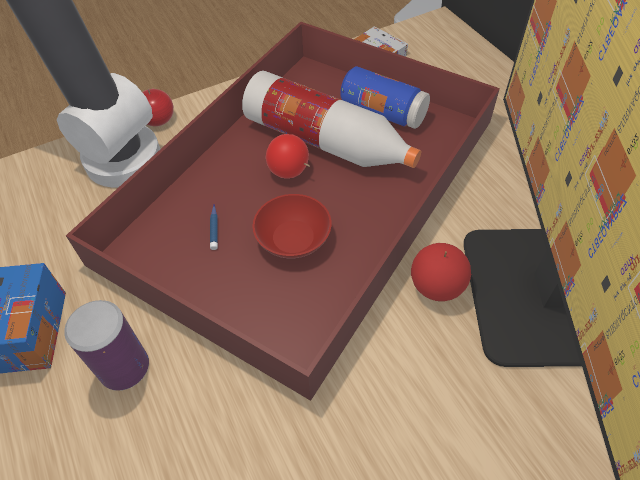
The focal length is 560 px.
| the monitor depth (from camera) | 63.5 cm |
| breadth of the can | 6.3 cm |
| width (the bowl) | 11.5 cm |
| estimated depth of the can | 63.4 cm |
